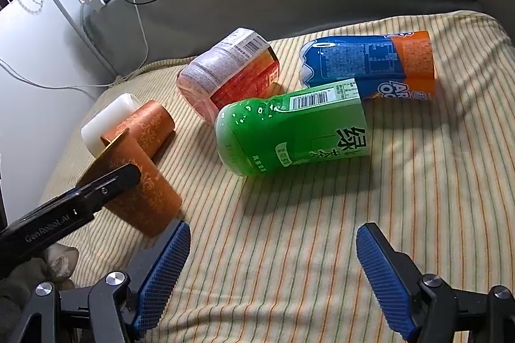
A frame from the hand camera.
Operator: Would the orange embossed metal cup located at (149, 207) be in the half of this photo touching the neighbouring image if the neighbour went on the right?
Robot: No
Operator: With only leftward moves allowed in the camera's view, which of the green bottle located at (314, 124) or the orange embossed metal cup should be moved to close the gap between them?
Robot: The green bottle
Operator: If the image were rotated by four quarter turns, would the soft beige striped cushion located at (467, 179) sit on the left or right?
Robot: Right
